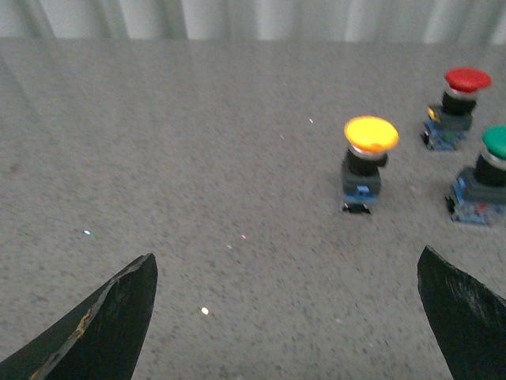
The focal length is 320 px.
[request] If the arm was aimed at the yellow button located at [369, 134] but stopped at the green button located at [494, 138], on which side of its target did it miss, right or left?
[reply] right
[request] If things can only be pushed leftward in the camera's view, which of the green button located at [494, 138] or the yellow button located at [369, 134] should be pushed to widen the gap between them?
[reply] the yellow button
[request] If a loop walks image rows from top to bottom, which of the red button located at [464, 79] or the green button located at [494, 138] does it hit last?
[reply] the green button
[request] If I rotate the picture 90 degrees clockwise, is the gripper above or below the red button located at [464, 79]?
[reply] above
